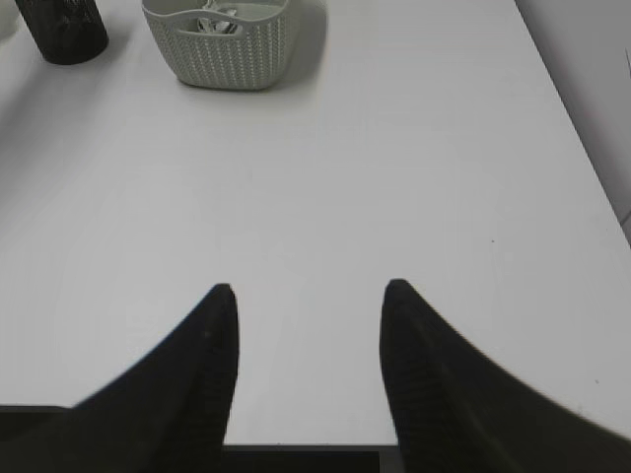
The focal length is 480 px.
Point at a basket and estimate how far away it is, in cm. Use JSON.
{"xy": [244, 59], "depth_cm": 48.5}
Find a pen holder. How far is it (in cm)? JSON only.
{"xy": [66, 29], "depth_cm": 53.9}
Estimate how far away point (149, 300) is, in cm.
37.1
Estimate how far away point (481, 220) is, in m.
0.414
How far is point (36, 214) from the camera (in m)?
0.422
